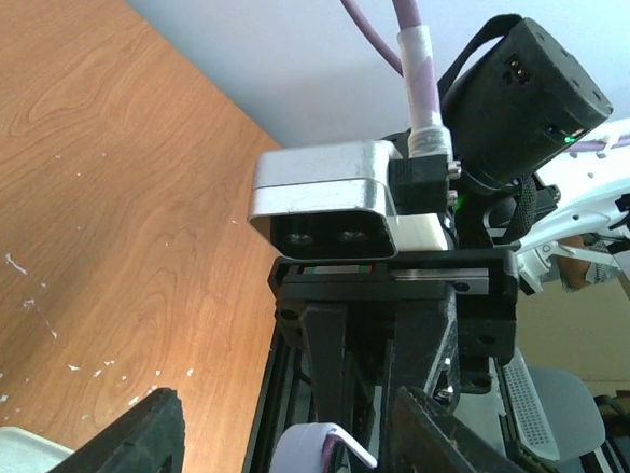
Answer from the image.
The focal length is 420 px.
**Distance from the end of the fingers to the phone case seen at 302,463, please.**
0.011 metres

